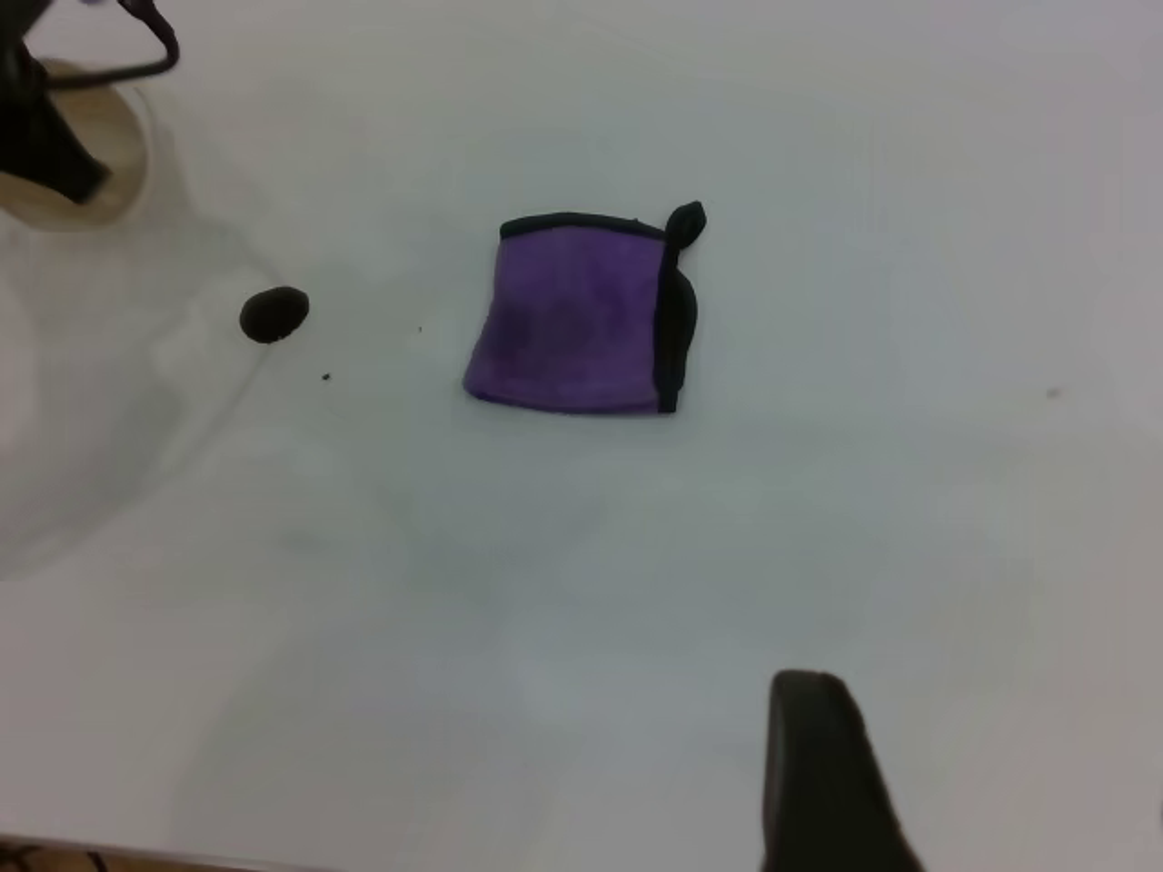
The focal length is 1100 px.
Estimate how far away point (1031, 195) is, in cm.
60.6
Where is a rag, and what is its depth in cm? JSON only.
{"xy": [573, 318], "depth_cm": 58.8}
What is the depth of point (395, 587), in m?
0.52
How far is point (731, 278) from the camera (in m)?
0.60
